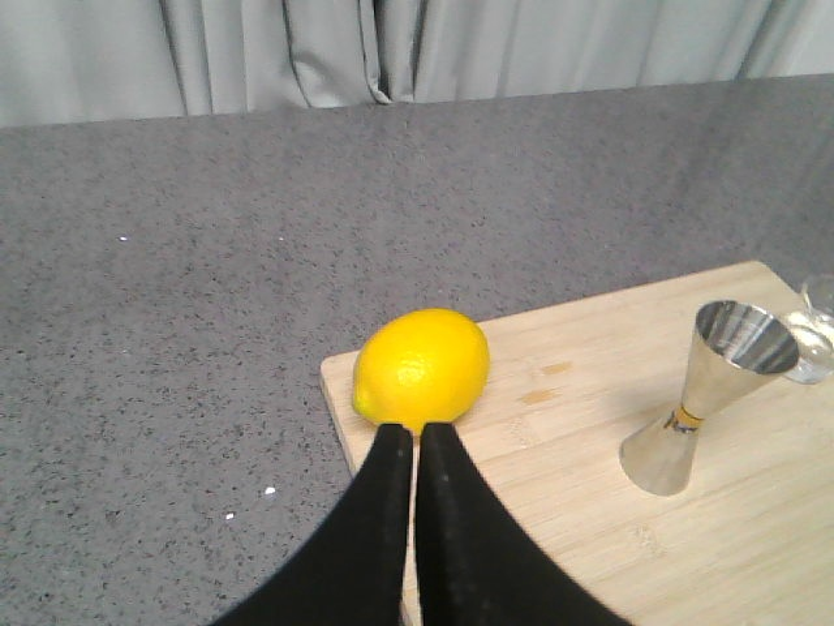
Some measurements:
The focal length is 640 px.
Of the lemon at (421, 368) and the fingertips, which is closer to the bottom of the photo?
the fingertips
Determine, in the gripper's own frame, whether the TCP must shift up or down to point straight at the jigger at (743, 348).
down
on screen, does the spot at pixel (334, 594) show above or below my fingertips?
below
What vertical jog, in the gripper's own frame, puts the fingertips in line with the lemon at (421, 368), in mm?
86 millimeters down
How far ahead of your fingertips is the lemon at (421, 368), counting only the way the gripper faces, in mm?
203 millimeters
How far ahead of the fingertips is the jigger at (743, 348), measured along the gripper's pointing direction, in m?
0.190 meters
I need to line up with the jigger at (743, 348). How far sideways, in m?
0.164 meters right
